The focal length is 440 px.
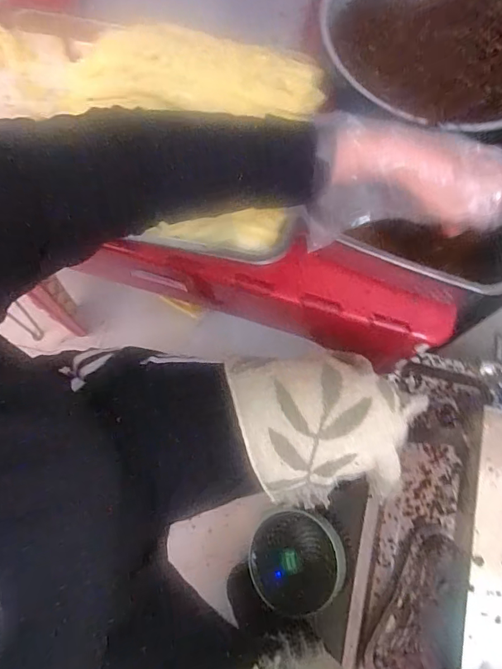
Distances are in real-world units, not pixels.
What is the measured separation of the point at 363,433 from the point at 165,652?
292 mm

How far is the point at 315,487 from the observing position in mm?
456

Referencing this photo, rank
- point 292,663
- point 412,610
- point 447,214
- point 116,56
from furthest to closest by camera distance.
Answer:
1. point 412,610
2. point 116,56
3. point 292,663
4. point 447,214

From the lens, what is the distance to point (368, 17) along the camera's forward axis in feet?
1.707

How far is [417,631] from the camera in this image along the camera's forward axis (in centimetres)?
55.6

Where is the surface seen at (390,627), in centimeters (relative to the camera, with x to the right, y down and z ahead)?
(18.6, 38.5, 56.8)

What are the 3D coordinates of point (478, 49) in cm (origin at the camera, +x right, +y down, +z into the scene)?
(26.8, -33.1, 50.1)

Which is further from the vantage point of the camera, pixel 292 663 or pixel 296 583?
pixel 296 583

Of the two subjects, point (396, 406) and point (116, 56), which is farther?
point (116, 56)

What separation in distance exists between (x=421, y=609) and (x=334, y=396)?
36.0 centimetres

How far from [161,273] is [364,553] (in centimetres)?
43.6

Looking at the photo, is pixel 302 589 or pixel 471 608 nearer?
pixel 471 608

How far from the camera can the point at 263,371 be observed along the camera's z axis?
0.459 m

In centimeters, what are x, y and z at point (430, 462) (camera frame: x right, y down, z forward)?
(25.5, 18.2, 60.8)

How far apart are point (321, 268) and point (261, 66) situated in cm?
24.2

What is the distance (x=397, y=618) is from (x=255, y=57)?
0.712m

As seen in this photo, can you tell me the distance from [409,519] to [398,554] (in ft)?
0.157

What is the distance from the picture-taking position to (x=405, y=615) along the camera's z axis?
0.569 meters

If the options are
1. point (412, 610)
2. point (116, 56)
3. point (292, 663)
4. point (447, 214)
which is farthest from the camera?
point (412, 610)

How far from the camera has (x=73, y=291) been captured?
38.44 inches

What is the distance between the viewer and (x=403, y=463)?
610 mm

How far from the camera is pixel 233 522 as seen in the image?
820mm

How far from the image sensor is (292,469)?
439 mm
